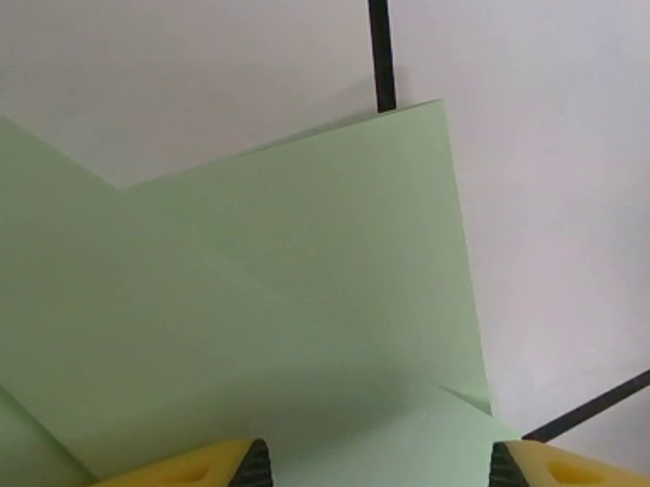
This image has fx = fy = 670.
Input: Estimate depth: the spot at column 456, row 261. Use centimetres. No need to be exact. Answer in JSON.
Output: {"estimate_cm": 12}
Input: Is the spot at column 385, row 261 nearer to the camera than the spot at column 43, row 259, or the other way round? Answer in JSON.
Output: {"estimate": "spot at column 43, row 259"}
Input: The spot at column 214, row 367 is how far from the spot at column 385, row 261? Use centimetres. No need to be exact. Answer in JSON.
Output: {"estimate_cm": 3}
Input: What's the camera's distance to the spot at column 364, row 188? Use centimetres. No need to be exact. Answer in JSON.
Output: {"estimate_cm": 11}
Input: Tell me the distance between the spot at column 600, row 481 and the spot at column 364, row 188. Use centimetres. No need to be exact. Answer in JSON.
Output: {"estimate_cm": 5}
